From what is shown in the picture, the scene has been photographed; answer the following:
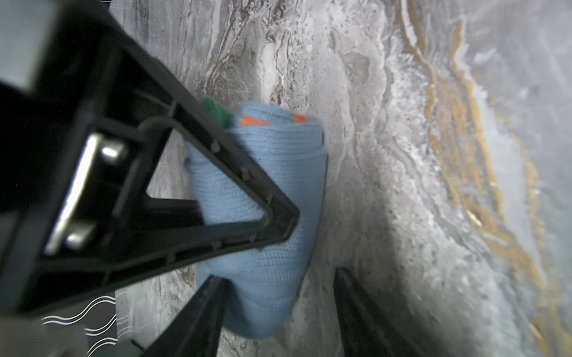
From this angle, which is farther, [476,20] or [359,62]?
[359,62]

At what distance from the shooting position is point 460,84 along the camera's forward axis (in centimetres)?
6.7

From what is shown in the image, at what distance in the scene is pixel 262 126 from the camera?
0.073 m

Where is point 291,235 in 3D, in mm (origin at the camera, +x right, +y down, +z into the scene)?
(4, 27, 86)

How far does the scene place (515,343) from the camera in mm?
61

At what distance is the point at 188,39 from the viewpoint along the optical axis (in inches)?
7.63

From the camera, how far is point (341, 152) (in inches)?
3.75

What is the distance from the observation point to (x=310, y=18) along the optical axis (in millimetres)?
105

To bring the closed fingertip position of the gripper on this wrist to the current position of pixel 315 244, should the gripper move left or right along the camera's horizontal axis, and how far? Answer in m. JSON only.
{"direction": "right", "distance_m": 0.019}

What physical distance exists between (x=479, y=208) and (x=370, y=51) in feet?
0.223

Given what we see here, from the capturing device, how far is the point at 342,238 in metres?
0.096

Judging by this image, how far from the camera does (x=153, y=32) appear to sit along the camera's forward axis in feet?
0.835

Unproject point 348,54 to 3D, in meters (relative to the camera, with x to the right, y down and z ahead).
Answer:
(0.031, -0.049, 0.092)

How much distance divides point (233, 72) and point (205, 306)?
13.7 centimetres

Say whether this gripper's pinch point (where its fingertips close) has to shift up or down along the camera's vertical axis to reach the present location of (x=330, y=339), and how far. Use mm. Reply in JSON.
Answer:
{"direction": "down", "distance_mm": 30}

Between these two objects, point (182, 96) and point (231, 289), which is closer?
point (182, 96)

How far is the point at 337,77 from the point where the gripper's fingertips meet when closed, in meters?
0.095

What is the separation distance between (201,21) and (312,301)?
0.218 m

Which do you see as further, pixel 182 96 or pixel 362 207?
pixel 362 207

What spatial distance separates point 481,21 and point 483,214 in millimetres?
58

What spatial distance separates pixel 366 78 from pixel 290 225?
68 mm

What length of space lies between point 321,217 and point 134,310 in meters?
0.415

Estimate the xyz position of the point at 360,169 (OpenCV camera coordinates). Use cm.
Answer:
(3.5, 0.1, 9.0)

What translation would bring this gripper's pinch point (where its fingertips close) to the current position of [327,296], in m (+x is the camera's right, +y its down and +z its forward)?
(0.024, 0.010, 0.007)

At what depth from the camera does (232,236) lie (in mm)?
73
